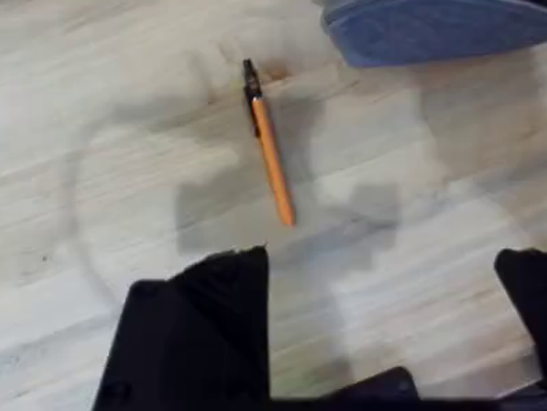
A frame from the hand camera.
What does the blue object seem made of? Fabric, perhaps denim
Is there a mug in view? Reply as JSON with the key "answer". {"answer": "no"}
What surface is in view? Pale wood-grain surface
Estimate how far from the lens the orange pen near x=270, y=144 is. [mm] Format: JSON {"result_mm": 430}
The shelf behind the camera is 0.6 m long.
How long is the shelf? The shelf is 0.6 m long.
